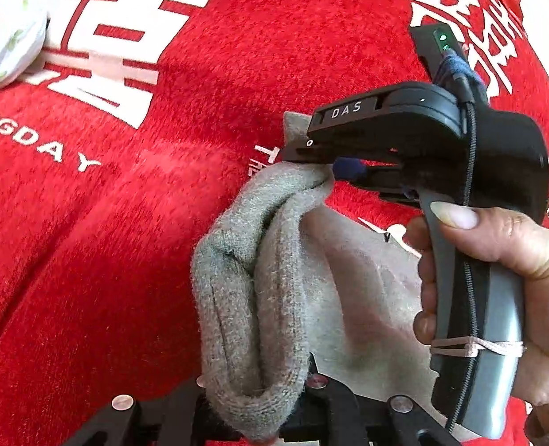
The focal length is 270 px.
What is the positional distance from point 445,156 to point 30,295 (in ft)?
0.83

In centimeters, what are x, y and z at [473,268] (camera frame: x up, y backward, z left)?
(-1.7, -9.5, -8.7)

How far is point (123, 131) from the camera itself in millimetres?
294

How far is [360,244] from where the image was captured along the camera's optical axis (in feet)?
0.97

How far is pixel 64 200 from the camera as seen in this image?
0.594ft

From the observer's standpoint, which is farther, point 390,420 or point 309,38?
point 309,38

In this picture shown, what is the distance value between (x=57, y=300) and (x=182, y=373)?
94 mm

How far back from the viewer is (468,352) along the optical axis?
0.08 m

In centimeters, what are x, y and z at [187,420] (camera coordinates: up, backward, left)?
(-5.1, -5.5, 2.3)

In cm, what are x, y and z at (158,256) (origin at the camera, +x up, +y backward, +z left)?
(-2.3, -18.2, 8.3)

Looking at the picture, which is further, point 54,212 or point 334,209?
point 334,209

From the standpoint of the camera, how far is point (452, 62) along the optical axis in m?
0.10

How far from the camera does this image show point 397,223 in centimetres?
42.7

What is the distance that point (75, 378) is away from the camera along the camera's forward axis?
0.10 meters

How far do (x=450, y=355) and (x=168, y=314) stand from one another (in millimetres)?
156

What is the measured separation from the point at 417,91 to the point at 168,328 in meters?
0.18

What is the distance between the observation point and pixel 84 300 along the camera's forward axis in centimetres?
13.5

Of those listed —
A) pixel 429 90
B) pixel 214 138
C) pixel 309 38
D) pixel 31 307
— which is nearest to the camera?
pixel 429 90

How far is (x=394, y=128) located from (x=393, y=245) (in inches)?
11.10

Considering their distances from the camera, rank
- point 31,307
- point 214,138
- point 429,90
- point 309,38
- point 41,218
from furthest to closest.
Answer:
point 214,138 > point 309,38 > point 41,218 > point 31,307 > point 429,90

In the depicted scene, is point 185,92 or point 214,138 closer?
point 185,92

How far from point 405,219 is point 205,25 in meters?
0.41

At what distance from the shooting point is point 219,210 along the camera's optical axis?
249mm
